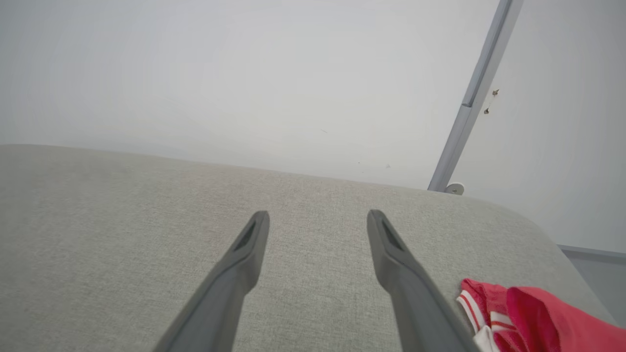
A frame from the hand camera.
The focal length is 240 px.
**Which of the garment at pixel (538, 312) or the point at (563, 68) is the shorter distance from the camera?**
The garment at pixel (538, 312), it seems.

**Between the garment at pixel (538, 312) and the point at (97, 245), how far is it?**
Best guess: 39.6 cm.

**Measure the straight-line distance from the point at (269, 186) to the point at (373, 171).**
Roughly 28.6 cm.

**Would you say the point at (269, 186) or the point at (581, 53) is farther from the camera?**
That would be the point at (581, 53).

